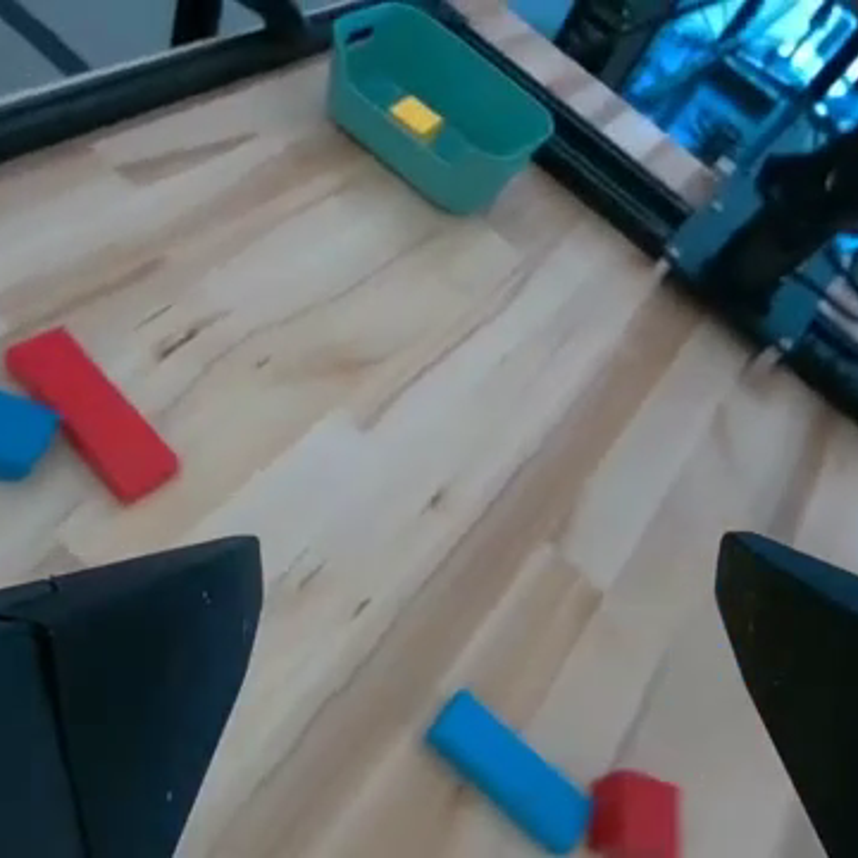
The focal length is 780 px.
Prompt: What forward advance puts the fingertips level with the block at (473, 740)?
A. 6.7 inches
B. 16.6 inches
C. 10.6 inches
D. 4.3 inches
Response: A.

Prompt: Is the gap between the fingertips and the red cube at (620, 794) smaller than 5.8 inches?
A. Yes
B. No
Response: B.

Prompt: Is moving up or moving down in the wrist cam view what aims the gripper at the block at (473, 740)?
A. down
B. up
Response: A.

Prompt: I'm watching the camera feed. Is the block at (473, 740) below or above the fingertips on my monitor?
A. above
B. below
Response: B.

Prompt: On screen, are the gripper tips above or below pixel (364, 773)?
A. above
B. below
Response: A.

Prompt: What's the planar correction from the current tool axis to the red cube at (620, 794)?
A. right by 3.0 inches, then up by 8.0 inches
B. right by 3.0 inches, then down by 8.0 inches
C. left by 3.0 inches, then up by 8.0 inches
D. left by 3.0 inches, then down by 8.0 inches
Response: B.

